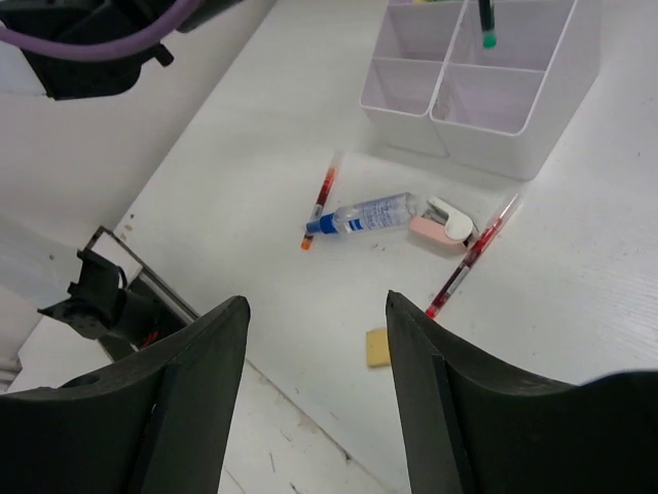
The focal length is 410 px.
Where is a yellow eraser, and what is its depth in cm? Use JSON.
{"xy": [377, 354], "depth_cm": 37.5}
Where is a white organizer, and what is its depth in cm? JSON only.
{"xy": [495, 108], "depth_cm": 38.5}
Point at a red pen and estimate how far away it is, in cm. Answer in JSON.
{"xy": [483, 242], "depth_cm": 37.2}
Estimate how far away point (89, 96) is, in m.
0.262
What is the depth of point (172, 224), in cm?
67.2
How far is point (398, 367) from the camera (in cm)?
12.2
